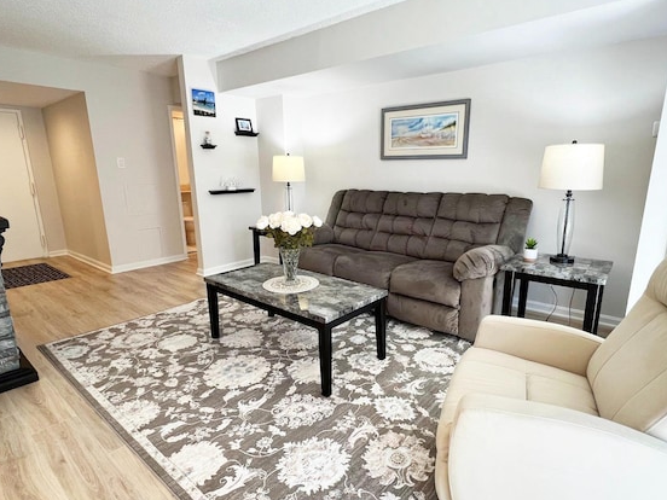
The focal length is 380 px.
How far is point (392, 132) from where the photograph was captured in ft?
12.2

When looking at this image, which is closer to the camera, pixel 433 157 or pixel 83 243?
pixel 433 157

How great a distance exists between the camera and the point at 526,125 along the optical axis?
295 centimetres

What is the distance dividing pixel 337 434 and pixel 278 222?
1222 mm

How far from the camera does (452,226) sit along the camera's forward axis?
3.13 meters

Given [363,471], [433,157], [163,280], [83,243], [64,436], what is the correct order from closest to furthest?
[363,471] < [64,436] < [433,157] < [163,280] < [83,243]

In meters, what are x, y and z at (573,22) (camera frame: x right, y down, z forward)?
(1.41, -1.33, 2.15)

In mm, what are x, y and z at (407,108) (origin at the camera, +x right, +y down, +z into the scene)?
(716, -1354, 3570)

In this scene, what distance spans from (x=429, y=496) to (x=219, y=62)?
14.3 ft

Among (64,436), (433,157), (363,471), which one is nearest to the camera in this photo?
(363,471)

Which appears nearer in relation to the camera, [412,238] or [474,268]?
[474,268]

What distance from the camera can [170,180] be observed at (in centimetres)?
506

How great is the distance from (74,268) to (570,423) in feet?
18.4

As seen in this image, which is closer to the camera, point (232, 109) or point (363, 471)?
point (363, 471)

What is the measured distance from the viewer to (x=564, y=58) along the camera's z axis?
272cm

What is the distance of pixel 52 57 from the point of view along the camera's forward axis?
13.1 ft

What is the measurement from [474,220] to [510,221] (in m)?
0.28

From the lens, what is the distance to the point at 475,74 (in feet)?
10.3

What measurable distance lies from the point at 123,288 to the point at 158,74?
2.63 metres

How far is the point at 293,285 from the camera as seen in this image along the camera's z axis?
8.02 ft

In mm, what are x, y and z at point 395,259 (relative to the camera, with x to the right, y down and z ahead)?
(526, 78, 3119)

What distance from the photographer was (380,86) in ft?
12.3

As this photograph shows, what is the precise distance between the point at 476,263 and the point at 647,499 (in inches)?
63.2
